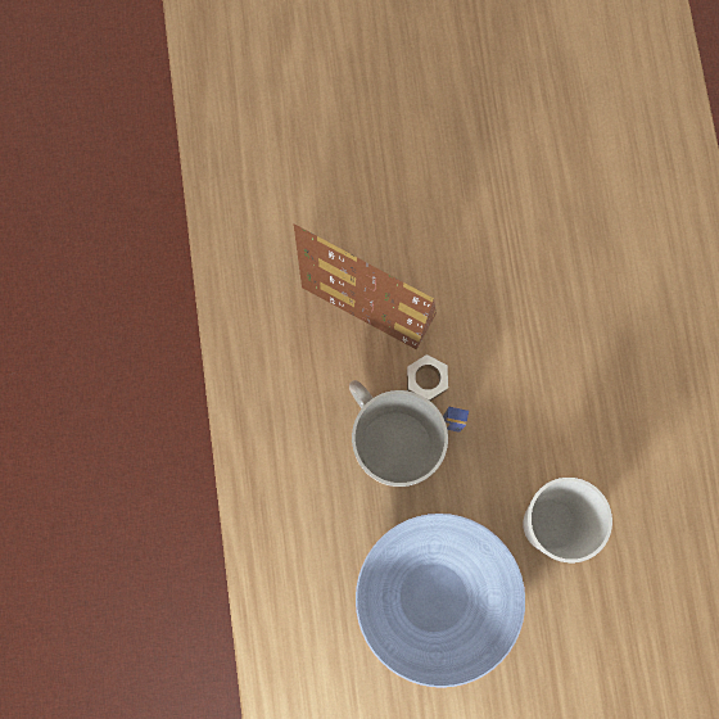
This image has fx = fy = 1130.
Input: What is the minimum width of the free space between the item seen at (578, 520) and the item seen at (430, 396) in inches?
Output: 5.2
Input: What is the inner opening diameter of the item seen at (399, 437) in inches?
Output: 3.2
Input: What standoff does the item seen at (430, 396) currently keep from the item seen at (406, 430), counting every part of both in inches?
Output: 0.6
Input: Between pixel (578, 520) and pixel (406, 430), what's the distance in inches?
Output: 7.2
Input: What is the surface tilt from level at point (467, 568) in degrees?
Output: 47
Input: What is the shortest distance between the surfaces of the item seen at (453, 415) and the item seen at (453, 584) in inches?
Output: 3.4
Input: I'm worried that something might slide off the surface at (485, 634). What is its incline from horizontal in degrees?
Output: 55
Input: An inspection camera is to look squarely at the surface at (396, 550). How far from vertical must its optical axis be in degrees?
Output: 56
